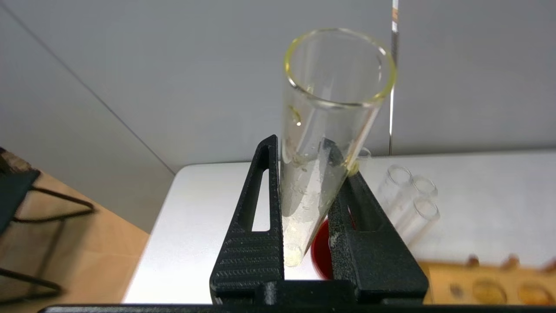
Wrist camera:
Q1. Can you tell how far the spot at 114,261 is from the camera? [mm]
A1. 1457 millimetres

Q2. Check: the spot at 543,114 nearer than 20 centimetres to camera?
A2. no

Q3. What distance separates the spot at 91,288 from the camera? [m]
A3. 1.401 metres

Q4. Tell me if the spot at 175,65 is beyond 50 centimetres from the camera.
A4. no

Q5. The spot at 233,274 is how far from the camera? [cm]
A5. 7.0 centimetres

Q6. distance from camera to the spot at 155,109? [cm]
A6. 42.9 centimetres

